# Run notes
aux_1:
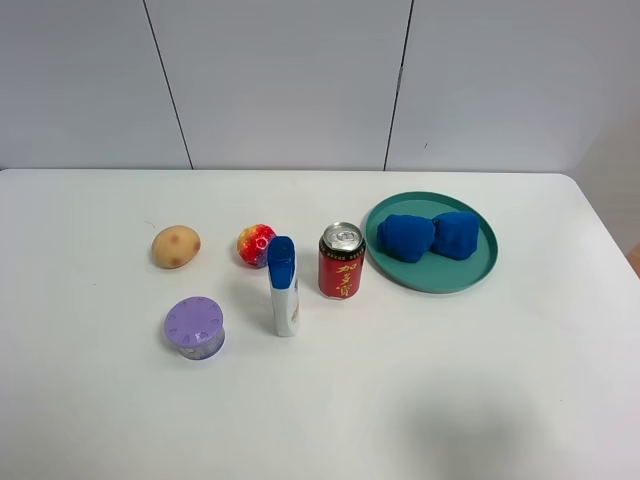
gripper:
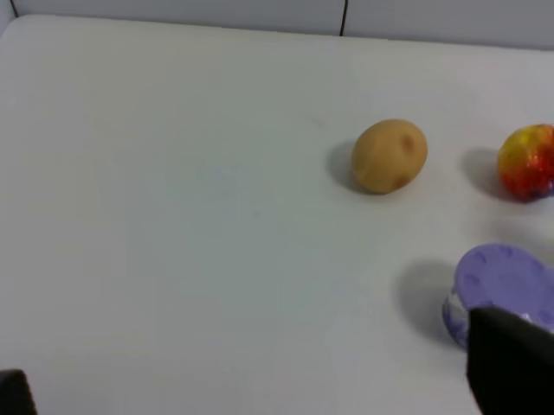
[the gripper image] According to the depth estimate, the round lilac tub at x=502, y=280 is 13.0 in from the camera.
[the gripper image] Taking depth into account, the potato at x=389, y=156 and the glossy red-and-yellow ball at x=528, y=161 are 4.4 in apart.
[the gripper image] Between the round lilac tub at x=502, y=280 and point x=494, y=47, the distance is 17.3 in.
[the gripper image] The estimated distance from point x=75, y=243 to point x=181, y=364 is 5.5 in.
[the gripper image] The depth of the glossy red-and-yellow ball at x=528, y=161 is 17.0 in.
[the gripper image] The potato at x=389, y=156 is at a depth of 17.2 in.
